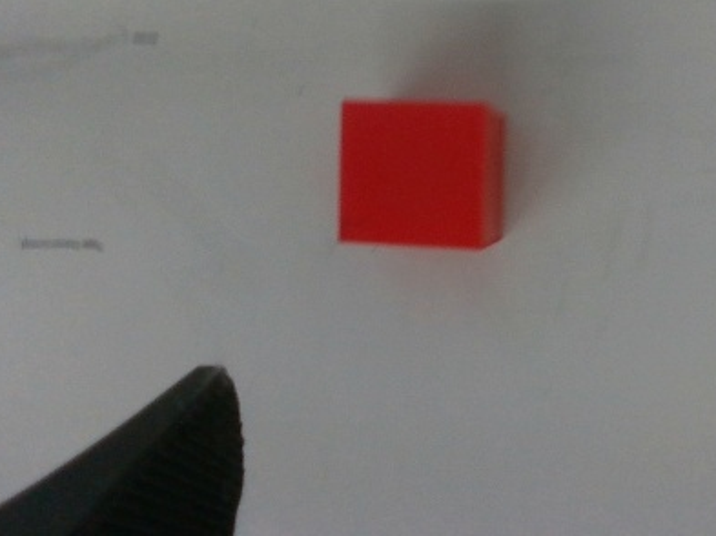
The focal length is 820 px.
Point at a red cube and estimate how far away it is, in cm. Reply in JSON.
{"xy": [421, 146], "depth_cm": 26.0}
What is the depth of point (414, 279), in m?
0.324
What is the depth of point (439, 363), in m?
0.323
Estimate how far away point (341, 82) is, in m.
0.330
